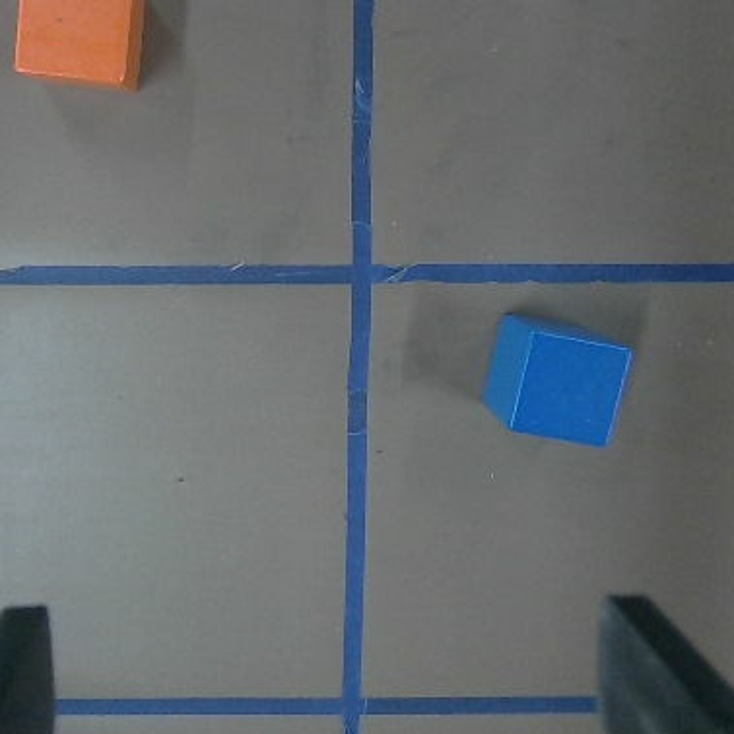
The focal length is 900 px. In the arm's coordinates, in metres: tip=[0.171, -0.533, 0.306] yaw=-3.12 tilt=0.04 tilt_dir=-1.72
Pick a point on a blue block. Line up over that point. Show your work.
Blue block: pixel (556, 381)
Spot straight below the gripper: (274, 364)
Error right in the image ~ 0.131 m
Error up in the image ~ -0.004 m
Image right, in the arm's axes = (cos(yaw), sin(yaw)) = (cos(-3.12), sin(-3.12)) = (-1.000, -0.022)
Image up, in the arm's axes = (-sin(yaw), cos(yaw)) = (0.022, -1.000)
Move = error right * image right + error up * image up = 0.131 * (-1.000, -0.022) + (-0.004) * (0.022, -1.000) = (-0.131, 0.001) m
Target = tip + move = (0.171, -0.533) + (-0.131, 0.001) = (0.040, -0.532) m
Length of the move = sqrt((-0.131)**2 + 0.001**2) = 0.131 m
Lined up before the move (within 0.02 m)? 0.131 >= 0.02, so no
